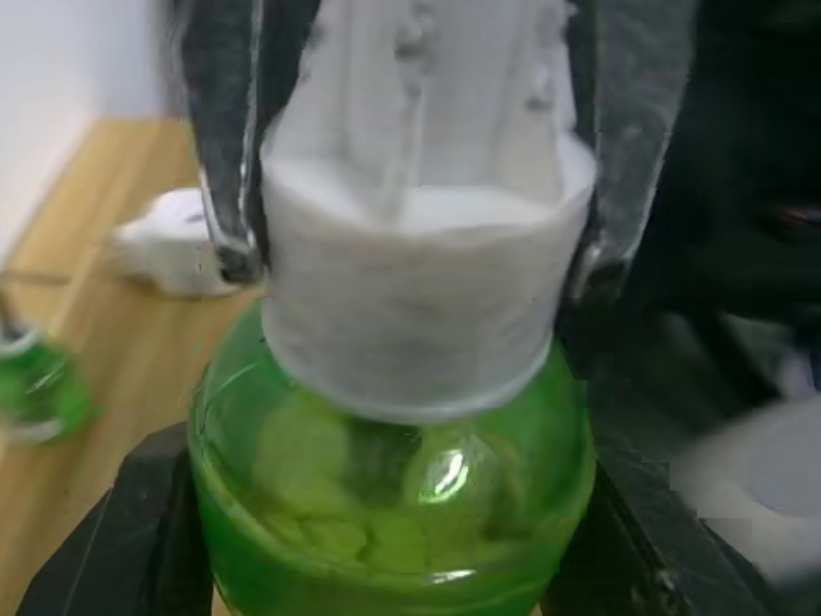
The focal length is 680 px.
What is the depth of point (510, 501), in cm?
6.2
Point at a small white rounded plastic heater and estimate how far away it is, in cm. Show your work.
Pixel: (169, 245)
Edges: (148, 203), (180, 296)
Size in the image = √((180 - 148)² + (296 - 203)²) = 98 px
True size ≈ 5.1 cm
Depth = focal length × true size / size in the image = 680 × 5.1 / 98 = 35.4 cm
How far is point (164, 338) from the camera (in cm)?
35.5
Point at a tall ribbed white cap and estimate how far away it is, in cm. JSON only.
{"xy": [424, 295], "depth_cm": 5.1}
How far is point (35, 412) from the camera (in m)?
0.28
